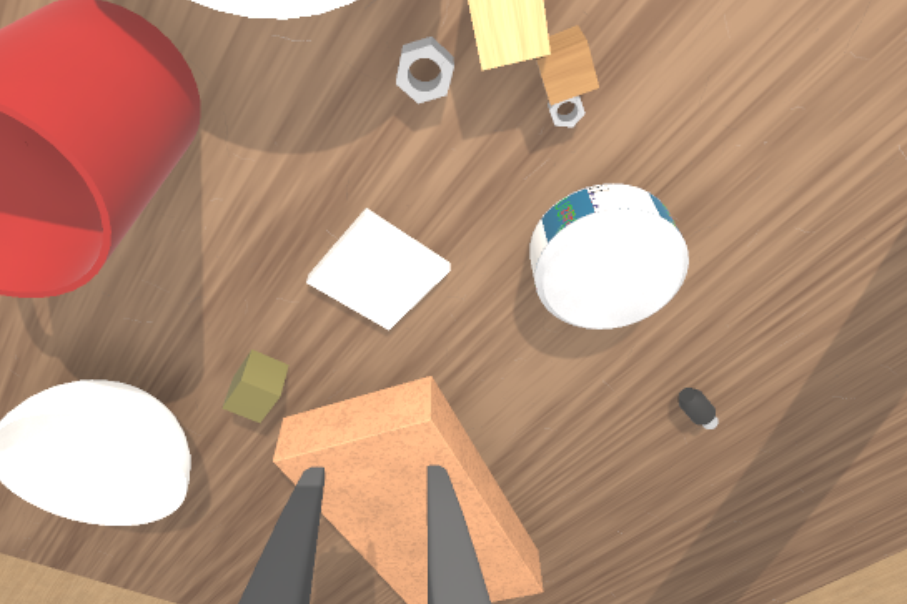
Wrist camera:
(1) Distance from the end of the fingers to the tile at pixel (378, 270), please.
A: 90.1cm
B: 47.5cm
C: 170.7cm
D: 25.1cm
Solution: D
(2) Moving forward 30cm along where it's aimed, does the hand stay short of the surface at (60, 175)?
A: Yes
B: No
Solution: B
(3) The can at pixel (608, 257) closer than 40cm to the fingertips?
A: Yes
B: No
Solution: A
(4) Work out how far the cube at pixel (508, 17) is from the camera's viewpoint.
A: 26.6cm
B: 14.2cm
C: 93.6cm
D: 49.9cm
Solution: A
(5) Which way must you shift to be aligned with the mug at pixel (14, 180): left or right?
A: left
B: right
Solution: A
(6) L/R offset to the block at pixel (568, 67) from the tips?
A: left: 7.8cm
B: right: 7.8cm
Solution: B
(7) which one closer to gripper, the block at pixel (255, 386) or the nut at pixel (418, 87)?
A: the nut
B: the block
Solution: A
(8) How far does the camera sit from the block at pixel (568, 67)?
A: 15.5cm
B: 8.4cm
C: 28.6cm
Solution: C
